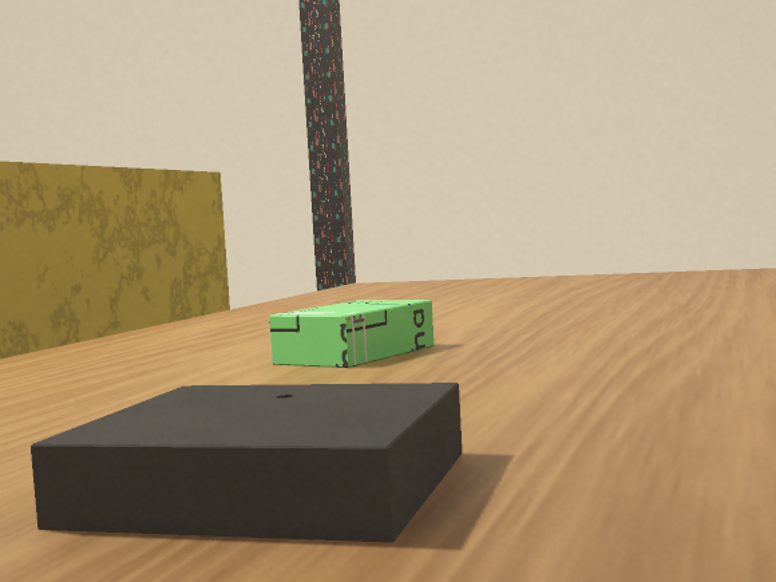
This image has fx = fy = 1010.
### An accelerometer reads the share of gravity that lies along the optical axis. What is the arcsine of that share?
4°

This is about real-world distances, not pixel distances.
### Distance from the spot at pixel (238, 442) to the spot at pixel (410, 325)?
33.2 cm

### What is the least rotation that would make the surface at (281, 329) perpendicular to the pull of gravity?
90°

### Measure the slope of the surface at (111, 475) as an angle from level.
90°

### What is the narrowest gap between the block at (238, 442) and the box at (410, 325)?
18.6 cm

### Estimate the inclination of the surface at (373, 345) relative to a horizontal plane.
90°

